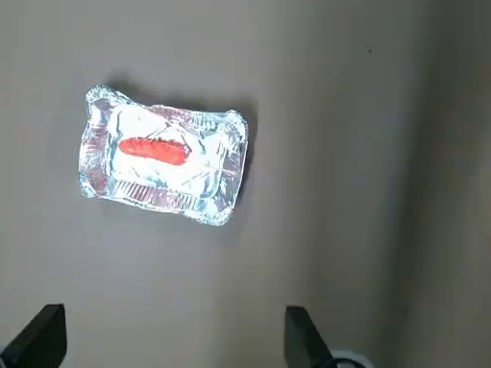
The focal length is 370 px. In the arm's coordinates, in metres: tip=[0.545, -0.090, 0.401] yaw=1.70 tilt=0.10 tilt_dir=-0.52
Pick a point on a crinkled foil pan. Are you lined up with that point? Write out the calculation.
Crinkled foil pan: at (227, 179)
Going straight down, the gripper lands at: (212, 171)
Error right in the picture ≈ 0.021 m
Error up in the picture ≈ -0.011 m
Picture right, in the arm's axes = (cos(yaw), sin(yaw)) = (cos(1.70), sin(1.70)) = (-0.129, 0.992)
Picture up, in the arm's axes = (-sin(yaw), cos(yaw)) = (-0.992, -0.129)
Move = error right × picture right + error up × picture up = 0.021 × (-0.129, 0.992) + (-0.011) × (-0.992, -0.129) = (0.008, 0.022) m
Goal = tip + move = (0.545, -0.090) + (0.008, 0.022) = (0.553, -0.068) m
Distance to move = √(0.008² + 0.022²) = 0.023 m
Lined up (within 0.02 m)? 0.023 ≥ 0.02, so no
